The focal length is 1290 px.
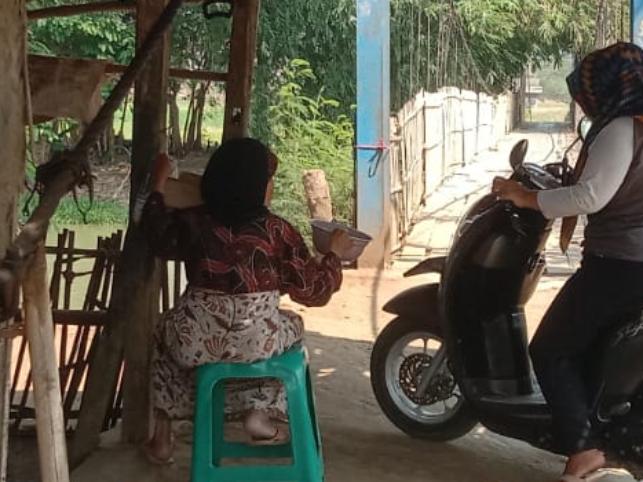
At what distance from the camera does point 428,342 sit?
17.2ft

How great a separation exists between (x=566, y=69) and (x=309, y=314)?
2431 cm

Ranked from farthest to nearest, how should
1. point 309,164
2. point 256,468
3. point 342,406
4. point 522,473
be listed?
point 309,164
point 342,406
point 522,473
point 256,468

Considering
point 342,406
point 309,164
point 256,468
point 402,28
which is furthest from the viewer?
point 402,28

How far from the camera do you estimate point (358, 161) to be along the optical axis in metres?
11.1

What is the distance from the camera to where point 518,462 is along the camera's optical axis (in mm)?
4954

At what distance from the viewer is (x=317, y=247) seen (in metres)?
4.18

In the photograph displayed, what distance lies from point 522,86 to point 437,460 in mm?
28959

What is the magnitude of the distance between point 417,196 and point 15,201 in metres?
11.2

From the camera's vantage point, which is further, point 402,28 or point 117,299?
point 402,28

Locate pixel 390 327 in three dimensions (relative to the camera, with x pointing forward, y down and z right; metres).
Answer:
(5.27, 0.35, 0.28)

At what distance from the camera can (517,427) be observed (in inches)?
182

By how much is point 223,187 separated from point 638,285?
4.71 ft

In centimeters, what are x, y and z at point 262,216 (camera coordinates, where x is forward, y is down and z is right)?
(412, -8, -19)

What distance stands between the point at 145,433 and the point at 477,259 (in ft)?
4.45

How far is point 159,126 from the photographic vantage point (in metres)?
4.74

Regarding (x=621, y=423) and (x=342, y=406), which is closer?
(x=621, y=423)

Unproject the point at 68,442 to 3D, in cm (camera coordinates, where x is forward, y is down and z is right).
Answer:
(461, 72, -90)

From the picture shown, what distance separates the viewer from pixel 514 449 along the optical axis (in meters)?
5.15

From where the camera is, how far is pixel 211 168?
160 inches

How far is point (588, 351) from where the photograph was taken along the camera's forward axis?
449 cm

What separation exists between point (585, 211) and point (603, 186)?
4.2 inches

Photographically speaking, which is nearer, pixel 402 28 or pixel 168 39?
pixel 168 39
